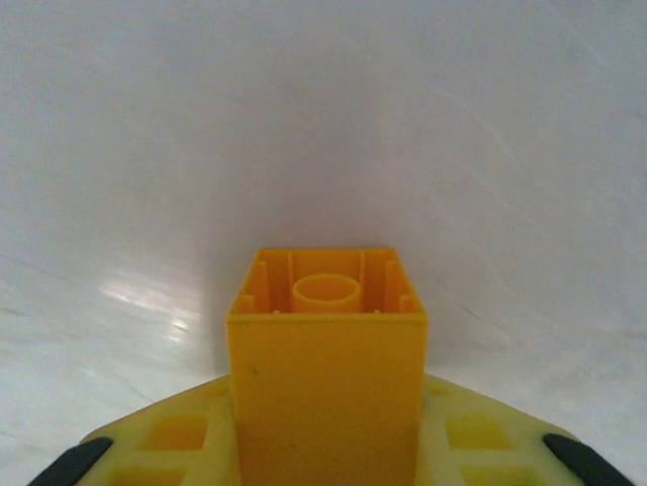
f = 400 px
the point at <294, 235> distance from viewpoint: 90 mm
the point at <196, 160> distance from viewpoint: 84 mm
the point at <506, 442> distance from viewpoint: 61 mm
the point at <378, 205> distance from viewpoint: 88 mm
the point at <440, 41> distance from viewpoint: 78 mm
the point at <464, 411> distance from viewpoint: 70 mm
